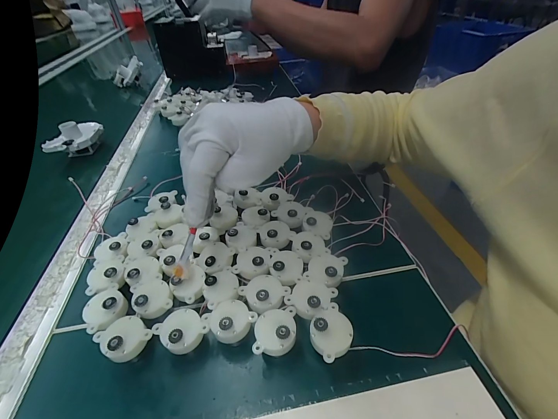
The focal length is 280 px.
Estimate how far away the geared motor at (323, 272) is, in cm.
26.4
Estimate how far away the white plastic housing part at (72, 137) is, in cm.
49.7
